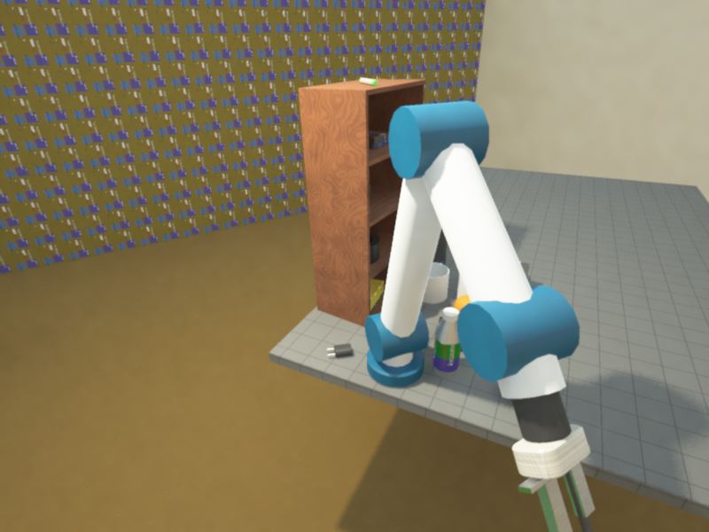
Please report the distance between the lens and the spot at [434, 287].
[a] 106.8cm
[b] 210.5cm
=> [a] 106.8cm
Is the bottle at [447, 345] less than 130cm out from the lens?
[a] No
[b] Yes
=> [b] Yes
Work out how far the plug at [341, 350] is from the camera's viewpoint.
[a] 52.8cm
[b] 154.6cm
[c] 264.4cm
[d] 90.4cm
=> [d] 90.4cm
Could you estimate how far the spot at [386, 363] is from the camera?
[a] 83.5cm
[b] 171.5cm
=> [a] 83.5cm
